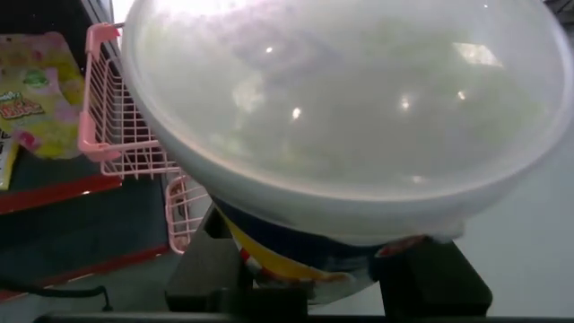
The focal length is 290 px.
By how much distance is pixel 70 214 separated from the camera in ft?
3.149

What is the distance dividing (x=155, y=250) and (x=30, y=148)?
0.484 meters

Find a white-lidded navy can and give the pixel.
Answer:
(341,117)

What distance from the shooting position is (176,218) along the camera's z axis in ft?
3.316

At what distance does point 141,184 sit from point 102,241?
21.6 cm

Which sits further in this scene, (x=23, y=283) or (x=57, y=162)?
(x=23, y=283)

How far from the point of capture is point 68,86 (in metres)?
0.614

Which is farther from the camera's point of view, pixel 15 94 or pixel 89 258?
pixel 89 258

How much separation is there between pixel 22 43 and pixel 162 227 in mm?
618

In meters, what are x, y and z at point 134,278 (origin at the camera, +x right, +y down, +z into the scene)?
(-0.500, 0.389, 0.974)

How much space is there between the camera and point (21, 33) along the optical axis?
55.4cm

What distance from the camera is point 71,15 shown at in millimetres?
599

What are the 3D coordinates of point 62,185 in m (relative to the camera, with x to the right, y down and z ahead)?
(-0.471, 0.049, 0.621)

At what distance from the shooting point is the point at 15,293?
885 mm

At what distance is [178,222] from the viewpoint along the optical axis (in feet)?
3.247

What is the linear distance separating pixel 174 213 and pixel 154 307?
0.309 meters

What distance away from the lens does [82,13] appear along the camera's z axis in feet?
2.015
